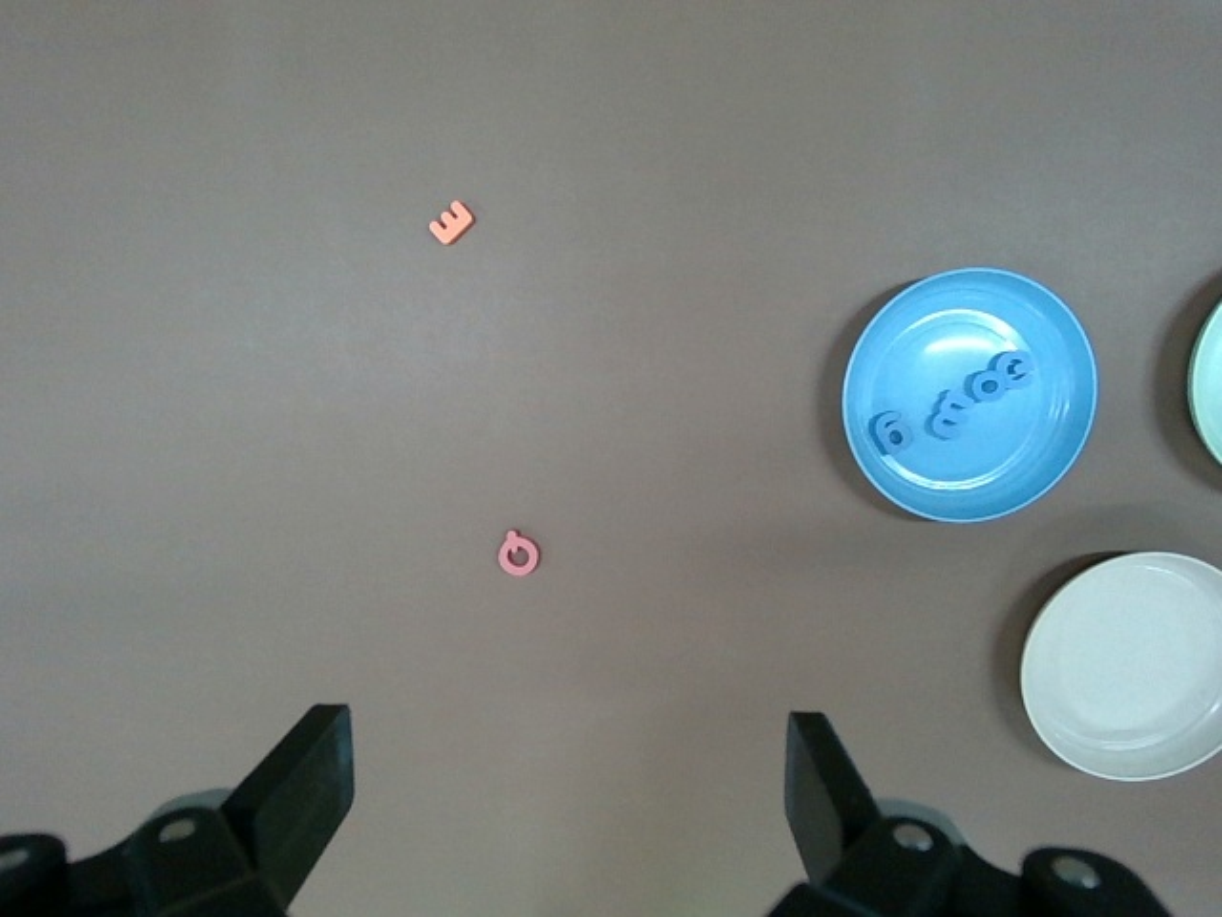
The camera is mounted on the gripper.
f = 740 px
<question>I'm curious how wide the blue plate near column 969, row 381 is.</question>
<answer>19.8 centimetres</answer>
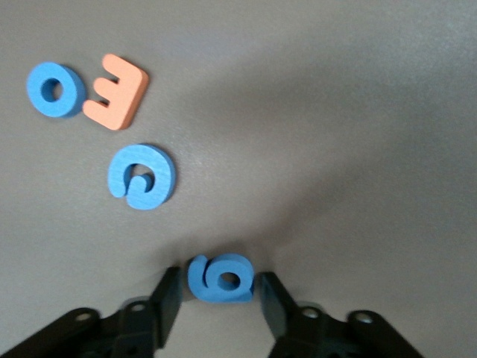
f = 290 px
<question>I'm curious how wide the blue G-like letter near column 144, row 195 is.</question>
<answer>3.3 centimetres</answer>
